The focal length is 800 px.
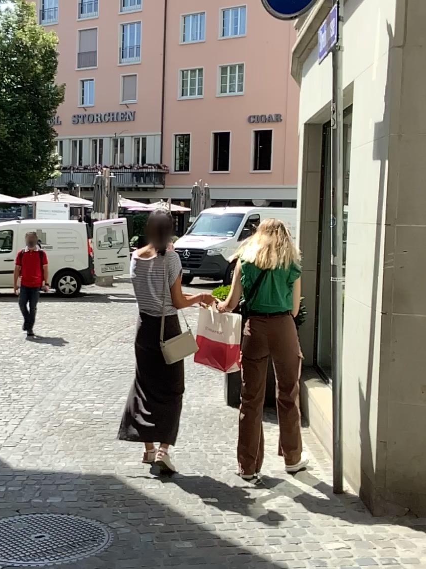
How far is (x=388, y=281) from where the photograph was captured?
4256 mm

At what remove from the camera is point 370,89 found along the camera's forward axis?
4298mm

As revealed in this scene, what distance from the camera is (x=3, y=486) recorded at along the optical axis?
15.4 ft

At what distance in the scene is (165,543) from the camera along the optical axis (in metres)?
3.82

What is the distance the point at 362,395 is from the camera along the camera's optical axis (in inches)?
175

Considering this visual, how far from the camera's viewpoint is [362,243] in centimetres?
437

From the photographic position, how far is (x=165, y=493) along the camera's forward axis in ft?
15.2

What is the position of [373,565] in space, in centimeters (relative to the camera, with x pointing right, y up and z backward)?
(69, -121, -354)

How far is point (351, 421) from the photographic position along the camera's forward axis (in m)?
4.60

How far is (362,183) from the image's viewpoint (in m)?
4.35
